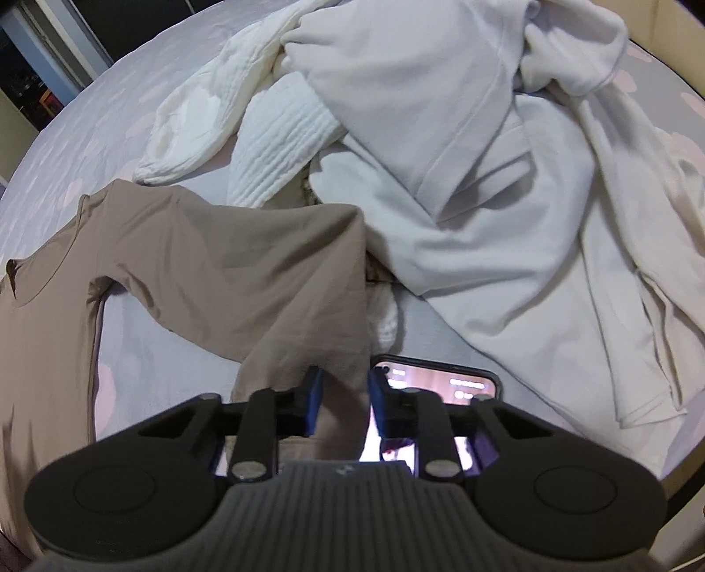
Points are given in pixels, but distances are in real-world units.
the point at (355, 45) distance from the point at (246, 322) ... 0.19 m
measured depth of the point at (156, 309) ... 0.22 m
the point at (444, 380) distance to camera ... 0.16 m
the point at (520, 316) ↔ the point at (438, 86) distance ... 0.13 m
